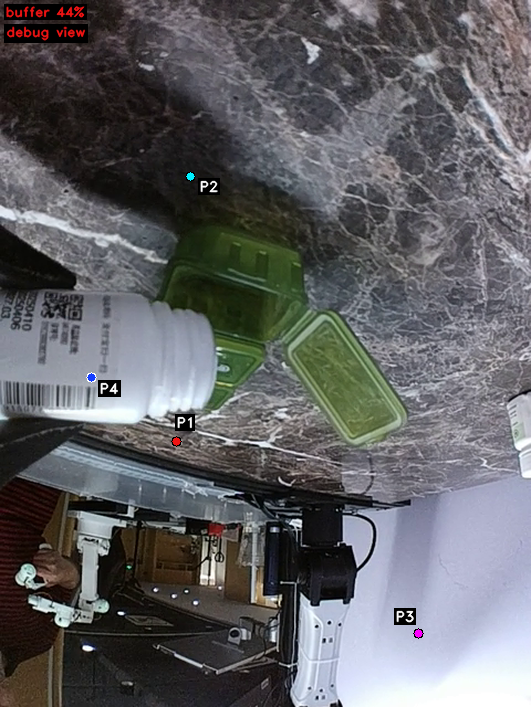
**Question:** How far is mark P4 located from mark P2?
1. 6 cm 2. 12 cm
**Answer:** 1

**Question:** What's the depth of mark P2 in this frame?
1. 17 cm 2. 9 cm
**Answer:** 2

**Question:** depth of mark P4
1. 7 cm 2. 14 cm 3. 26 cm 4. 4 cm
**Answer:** 1

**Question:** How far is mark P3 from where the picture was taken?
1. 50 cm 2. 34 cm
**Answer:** 1

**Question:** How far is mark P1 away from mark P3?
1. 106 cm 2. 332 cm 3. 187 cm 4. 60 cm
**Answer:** 4

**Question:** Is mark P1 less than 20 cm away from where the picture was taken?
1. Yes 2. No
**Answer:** 2

